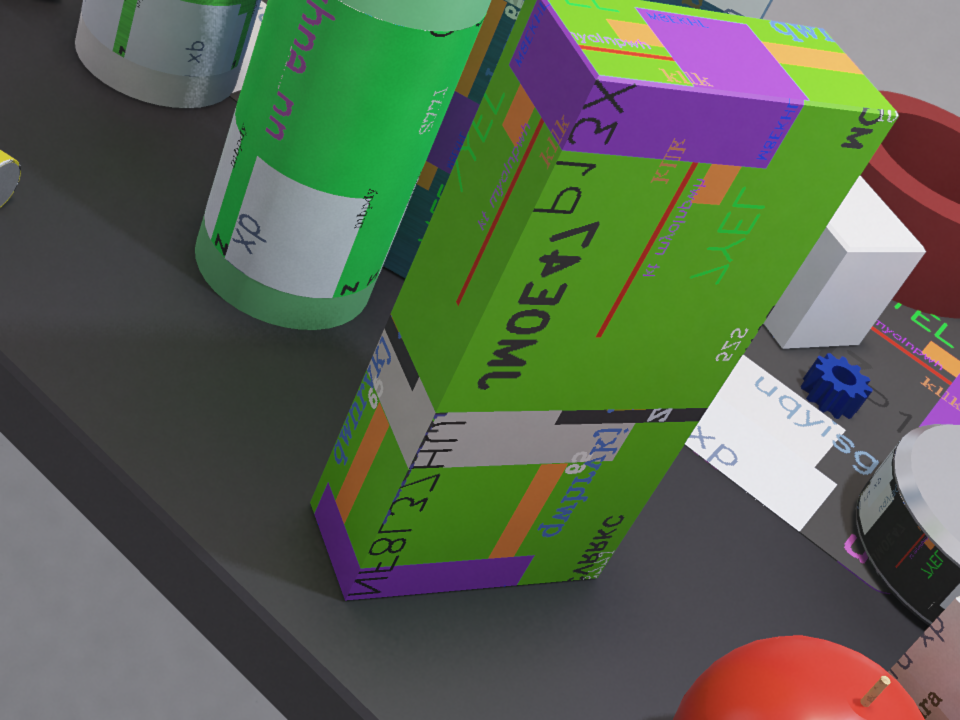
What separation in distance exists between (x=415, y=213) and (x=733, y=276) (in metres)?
0.18

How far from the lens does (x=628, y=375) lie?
1.242 ft

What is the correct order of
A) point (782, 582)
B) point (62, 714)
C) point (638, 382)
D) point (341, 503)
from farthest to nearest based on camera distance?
point (62, 714)
point (782, 582)
point (341, 503)
point (638, 382)

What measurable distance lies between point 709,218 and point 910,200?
312mm

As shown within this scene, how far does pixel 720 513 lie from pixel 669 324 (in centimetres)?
14.8

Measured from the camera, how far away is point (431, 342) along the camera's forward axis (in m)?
0.36

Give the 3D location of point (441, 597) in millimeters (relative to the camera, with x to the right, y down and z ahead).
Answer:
(-11, 71, 424)

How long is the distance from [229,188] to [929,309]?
0.34m

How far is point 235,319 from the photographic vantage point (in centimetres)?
48.1

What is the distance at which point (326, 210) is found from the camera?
0.46m

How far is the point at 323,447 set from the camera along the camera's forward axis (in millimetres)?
452

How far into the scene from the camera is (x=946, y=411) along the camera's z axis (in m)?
0.60

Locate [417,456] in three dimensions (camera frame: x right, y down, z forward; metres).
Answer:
(-0.016, 0.025, 0.371)

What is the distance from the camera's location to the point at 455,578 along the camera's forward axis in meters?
0.42

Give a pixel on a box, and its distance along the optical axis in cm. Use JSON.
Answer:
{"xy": [587, 288], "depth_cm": 34.6}

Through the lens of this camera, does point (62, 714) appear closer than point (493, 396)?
No

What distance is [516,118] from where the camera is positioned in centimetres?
32.6

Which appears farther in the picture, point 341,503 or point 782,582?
point 782,582
